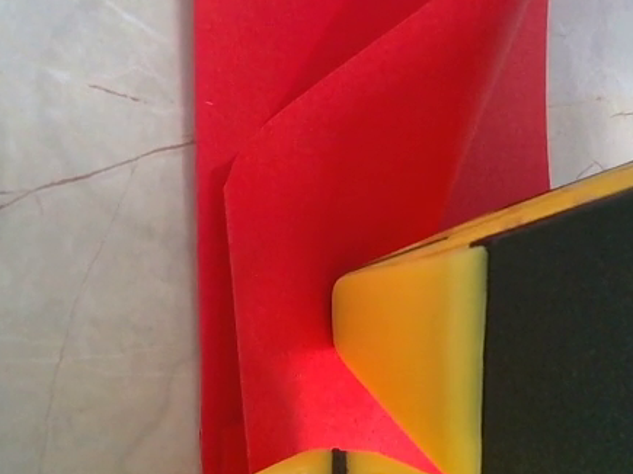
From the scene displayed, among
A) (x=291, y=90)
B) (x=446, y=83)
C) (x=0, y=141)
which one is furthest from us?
(x=446, y=83)

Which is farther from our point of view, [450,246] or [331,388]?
[331,388]

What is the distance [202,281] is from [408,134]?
0.05 metres

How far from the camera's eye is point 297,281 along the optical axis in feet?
0.33

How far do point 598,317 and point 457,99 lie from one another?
0.224ft

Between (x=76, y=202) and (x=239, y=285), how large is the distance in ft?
0.09

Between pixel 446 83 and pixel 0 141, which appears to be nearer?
pixel 0 141

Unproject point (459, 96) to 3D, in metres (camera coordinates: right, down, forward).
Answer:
(0.030, -0.030, 0.122)

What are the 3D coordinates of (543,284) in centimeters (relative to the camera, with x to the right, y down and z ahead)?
(2.8, 0.6, 6.8)

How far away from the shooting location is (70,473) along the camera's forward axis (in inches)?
3.26

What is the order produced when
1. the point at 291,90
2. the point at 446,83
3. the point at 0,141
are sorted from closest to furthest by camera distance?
the point at 0,141 → the point at 291,90 → the point at 446,83

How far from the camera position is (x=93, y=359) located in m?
0.08

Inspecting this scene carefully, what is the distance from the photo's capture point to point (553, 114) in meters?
0.14

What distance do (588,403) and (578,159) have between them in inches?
4.08

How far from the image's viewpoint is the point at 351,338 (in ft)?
0.33

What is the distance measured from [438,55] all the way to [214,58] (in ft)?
0.17

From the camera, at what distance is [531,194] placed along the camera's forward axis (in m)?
0.14

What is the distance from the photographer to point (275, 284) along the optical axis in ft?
0.32

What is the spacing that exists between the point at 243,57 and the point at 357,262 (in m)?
0.04

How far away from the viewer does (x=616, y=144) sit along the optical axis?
0.17 m

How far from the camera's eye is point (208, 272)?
92 millimetres

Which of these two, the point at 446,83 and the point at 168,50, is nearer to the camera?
the point at 168,50

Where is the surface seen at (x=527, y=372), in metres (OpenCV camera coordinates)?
(0.027, 0.017, 0.070)
